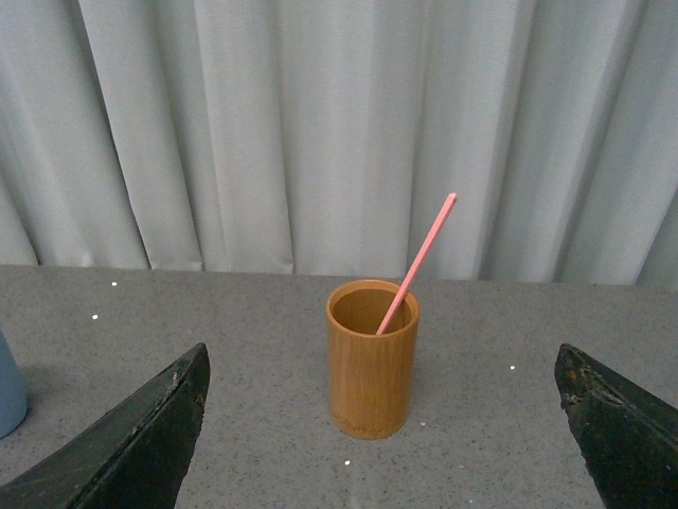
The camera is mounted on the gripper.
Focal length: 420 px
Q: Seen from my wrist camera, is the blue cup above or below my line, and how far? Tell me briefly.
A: Around 235 mm down, I think.
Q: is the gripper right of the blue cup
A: Yes.
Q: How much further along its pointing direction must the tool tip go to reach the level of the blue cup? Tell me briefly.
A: Roughly 206 mm.
